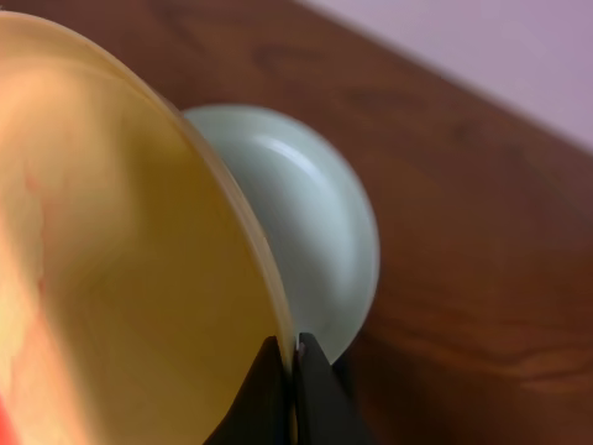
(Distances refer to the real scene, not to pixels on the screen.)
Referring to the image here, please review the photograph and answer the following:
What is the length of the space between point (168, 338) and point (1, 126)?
3.23 inches

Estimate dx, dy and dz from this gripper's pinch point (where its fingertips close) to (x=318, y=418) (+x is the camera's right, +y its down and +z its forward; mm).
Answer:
(8, -5, -34)

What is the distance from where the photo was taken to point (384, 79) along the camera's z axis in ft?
1.483

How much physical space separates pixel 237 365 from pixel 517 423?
0.357 metres

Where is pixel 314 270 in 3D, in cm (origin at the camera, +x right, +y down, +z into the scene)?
(1.3, 3.4, 28.9)

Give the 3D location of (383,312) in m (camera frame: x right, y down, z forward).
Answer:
(0.072, 0.074, 0.336)

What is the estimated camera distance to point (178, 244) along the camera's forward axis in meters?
0.105

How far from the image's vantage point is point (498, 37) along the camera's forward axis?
1.416 feet

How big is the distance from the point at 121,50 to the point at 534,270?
1.523 feet

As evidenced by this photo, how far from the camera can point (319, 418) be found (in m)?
0.061

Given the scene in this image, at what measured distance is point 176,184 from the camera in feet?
0.338

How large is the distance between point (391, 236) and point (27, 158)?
1.002 feet

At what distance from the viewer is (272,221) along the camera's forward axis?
28.9 centimetres

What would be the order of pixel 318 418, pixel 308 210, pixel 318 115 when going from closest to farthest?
pixel 318 418 → pixel 308 210 → pixel 318 115

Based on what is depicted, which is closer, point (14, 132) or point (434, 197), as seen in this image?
point (14, 132)

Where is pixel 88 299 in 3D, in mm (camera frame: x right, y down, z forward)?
(-62, 23, 116)

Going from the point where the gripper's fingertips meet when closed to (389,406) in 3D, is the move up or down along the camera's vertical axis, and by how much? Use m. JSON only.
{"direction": "down", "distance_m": 0.105}

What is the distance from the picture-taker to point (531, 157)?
53.3 centimetres

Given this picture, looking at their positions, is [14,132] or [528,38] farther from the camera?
[528,38]

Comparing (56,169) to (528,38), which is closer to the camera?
(56,169)

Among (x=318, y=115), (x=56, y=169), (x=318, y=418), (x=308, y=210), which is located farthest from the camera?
(x=318, y=115)

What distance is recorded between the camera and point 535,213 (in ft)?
1.610

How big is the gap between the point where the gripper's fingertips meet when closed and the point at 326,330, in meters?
0.184

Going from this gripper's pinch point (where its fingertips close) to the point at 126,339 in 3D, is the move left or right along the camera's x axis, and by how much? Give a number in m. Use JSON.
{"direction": "left", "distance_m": 0.044}

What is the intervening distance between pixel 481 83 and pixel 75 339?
511mm

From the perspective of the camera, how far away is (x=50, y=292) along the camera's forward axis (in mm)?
120

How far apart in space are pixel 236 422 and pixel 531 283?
0.459m
